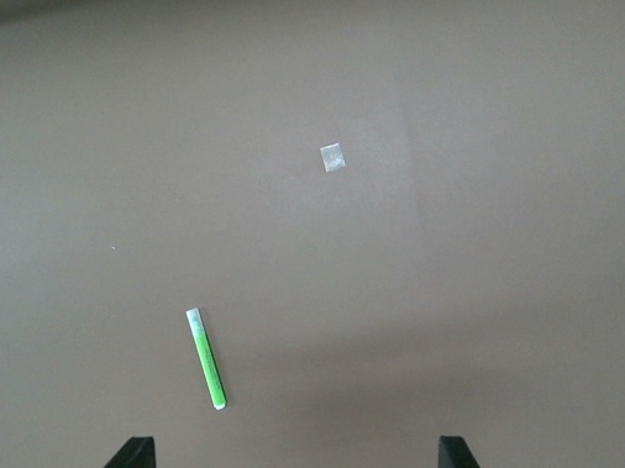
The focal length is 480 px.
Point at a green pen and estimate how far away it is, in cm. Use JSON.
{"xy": [208, 357], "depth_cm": 60.9}
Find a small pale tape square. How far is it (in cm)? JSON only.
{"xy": [334, 157], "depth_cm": 57.7}
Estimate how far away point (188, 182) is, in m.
0.597
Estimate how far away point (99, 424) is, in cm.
63.6
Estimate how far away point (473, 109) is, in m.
0.556
